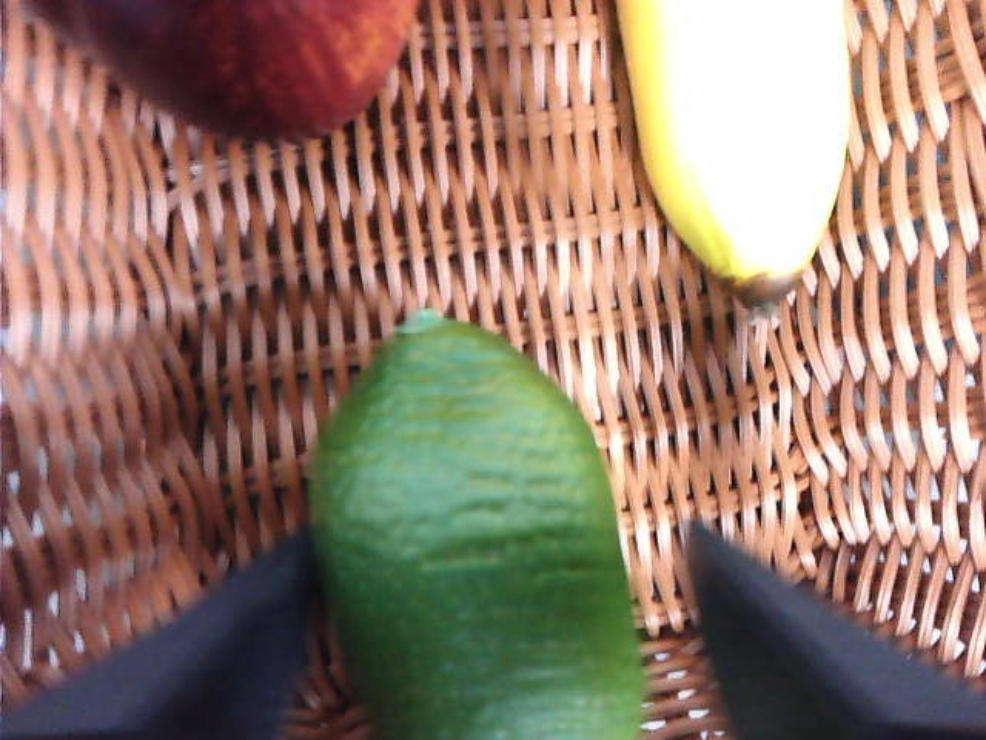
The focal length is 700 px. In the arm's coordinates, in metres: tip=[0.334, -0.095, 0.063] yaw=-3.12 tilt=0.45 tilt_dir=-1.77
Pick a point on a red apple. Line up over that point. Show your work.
Red apple: pixel (251, 68)
Where the gripper would land: (510, 539)
Offset right in the image ≈ -0.040 m
Offset up in the image ≈ 0.074 m
Image right, in the arm's axes = (cos(yaw), sin(yaw)) = (cos(-3.12), sin(-3.12)) = (-1.000, -0.022)
Image up, in the arm's axes = (-sin(yaw), cos(yaw)) = (0.022, -1.000)
Move = offset right × image right + offset up × image up = -0.040 × (-1.000, -0.022) + 0.074 × (0.022, -1.000) = (0.042, -0.073) m
New position = tip + move = (0.334, -0.095) + (0.042, -0.073) = (0.376, -0.168) m
Distance to move = √(0.042² + (-0.073)²) = 0.084 m
Lined up before moving (within 0.02 m)? 0.084 ≥ 0.02, so no
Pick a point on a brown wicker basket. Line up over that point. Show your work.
Brown wicker basket: pixel (204, 285)
Where the gripper would land: (510, 539)
Offset right in the image ≈ -0.061 m
Offset up in the image ≈ 0.050 m
Image right, in the arm's axes = (cos(yaw), sin(yaw)) = (cos(-3.12), sin(-3.12)) = (-1.000, -0.022)
Image up, in the arm's axes = (-sin(yaw), cos(yaw)) = (0.022, -1.000)
Move = offset right × image right + offset up × image up = -0.061 × (-1.000, -0.022) + 0.050 × (0.022, -1.000) = (0.062, -0.049) m
New position = tip + move = (0.334, -0.095) + (0.062, -0.049) = (0.396, -0.144) m
Distance to move = √(0.062² + (-0.049)²) = 0.079 m
Lined up before moving (within 0.02 m)? 0.079 ≥ 0.02, so no
